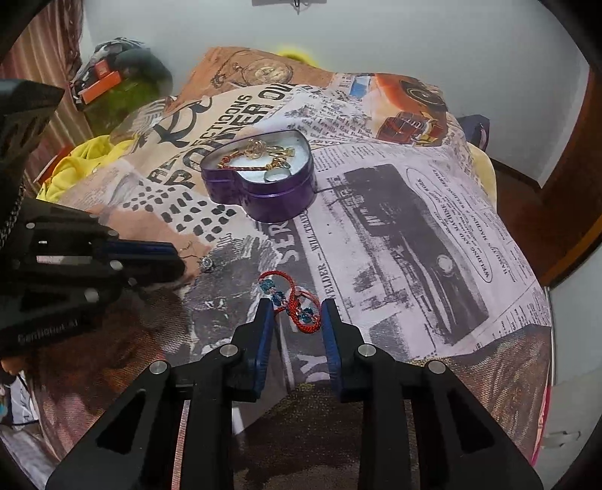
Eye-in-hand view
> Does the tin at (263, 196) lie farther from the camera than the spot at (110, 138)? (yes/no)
no
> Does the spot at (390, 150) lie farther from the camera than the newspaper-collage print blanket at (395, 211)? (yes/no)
yes
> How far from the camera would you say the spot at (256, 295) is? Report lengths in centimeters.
around 13.5 centimeters
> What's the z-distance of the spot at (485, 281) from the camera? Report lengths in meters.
around 0.126 meters
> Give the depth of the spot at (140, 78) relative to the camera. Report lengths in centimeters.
around 100.6 centimeters
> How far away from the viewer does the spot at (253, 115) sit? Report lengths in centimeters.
around 27.9 centimeters
